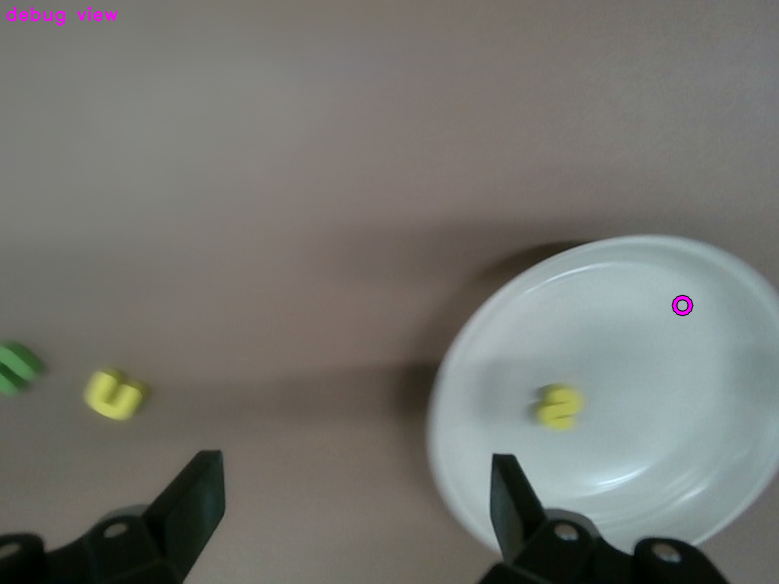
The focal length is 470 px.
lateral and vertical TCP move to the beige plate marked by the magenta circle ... Right by 16.9 cm and up by 4.2 cm.
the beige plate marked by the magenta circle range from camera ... 25.4 cm.
